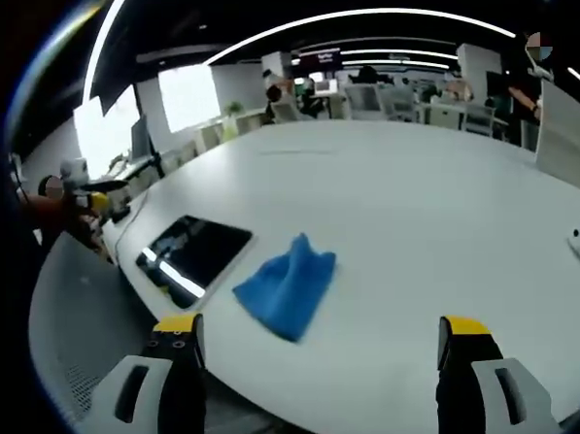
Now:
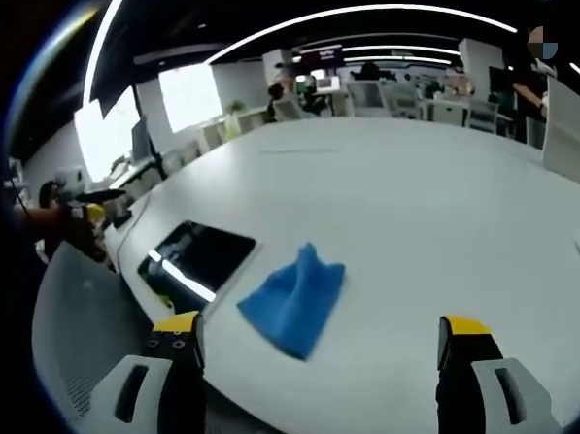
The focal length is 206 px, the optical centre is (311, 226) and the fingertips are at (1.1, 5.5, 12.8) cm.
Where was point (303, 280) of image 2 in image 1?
[295, 268]
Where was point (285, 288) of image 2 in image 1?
[278, 275]
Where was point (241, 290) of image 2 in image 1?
[236, 278]
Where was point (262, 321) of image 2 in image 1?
[256, 305]
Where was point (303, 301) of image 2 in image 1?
[295, 287]
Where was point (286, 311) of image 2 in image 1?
[278, 296]
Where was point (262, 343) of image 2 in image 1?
[255, 325]
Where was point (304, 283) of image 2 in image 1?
[296, 271]
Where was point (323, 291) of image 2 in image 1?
[315, 279]
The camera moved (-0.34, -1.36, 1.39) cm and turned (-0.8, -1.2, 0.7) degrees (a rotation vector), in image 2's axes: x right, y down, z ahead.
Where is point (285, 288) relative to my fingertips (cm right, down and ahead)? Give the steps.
Same point in image 1: (278, 275)
Lens distortion: small
Without the rotation = (278, 275) rotated by (0.8, 1.2, -0.7) degrees = (283, 272)
Disparity in y = 272 − 288 = -16 px
Pixels from centre = 272 − 226 = 46 px
Depth = (focal length × move down − pixels from centre × move ahead) ÷ disparity = (206 × (-1.36) − 46 × 1.39) ÷ (-16) = (-280.16 − 63.94) ÷ (-16) = -344.1 ÷ (-16) = 21.5 cm
Right of the camera ≈ -2.9 cm
Down from the camera ≈ 6.8 cm
Offset = (right, down, depth) − fingertips = (-2.9, 6.8, 21.5) − (1.1, 5.5, 12.8) = (-4.0, 1.3, 8.7) cm
Would closing now pinch that exact spot? no
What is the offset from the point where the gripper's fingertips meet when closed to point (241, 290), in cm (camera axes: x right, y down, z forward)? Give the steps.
Same point in image 1: (236, 278)
Lens distortion: too large to triangulate
Estimated depth ≈ 22.6 cm
Right of the camera ≈ -8.3 cm
Down from the camera ≈ 7.7 cm
Offset = (right, down, depth) − fingertips = (-8.3, 7.7, 22.6) − (1.1, 5.5, 12.8) = (-9.4, 2.2, 9.8) cm
Would closing now pinch that exact spot? no
